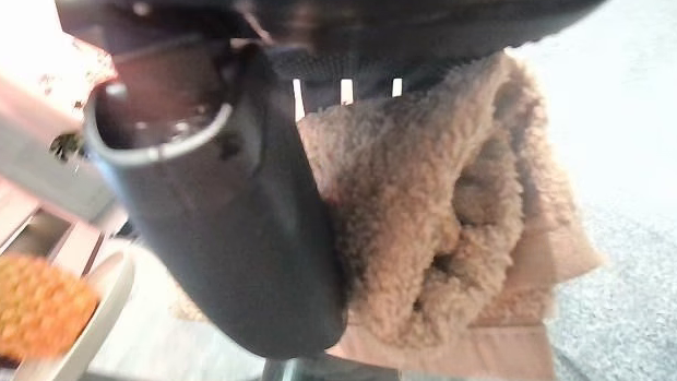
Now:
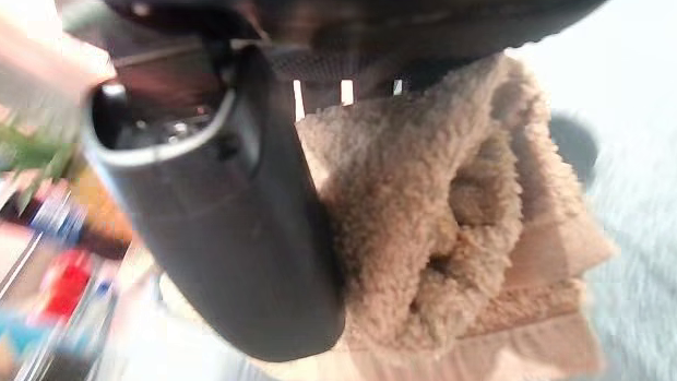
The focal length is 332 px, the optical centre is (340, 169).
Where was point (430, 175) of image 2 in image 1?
moved
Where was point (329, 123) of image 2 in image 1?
moved
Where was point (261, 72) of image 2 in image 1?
on the gripper
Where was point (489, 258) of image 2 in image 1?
moved
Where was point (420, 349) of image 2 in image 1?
moved
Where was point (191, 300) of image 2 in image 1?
on the gripper
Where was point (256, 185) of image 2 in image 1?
on the gripper
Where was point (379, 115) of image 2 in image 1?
moved
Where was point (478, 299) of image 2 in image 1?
moved
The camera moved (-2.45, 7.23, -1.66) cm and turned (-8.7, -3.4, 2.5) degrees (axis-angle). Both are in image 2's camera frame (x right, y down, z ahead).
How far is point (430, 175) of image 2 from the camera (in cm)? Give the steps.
In image 1: it moved, so can't triangulate
Estimated depth: about 7.1 cm
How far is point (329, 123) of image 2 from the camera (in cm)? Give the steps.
In image 1: it moved, so can't triangulate
Estimated depth: about 8.7 cm
